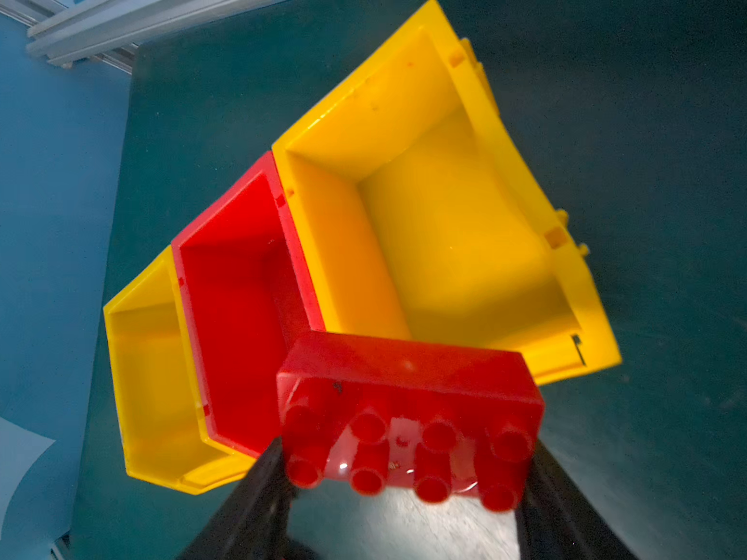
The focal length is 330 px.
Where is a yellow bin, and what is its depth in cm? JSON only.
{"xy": [172, 455], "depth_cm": 28.2}
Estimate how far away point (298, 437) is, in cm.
8.1
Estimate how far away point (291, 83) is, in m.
0.303
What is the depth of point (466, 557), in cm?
21.0
